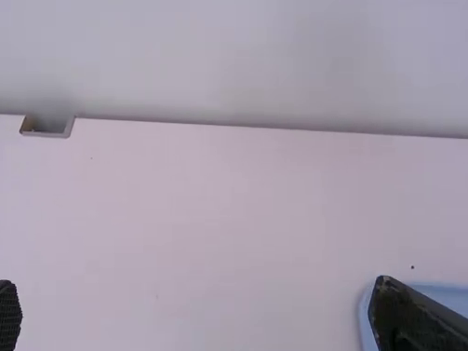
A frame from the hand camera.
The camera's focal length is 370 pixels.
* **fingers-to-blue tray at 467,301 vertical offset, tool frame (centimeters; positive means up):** -18.6
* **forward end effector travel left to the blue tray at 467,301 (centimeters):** 17.7
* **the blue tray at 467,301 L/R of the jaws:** right
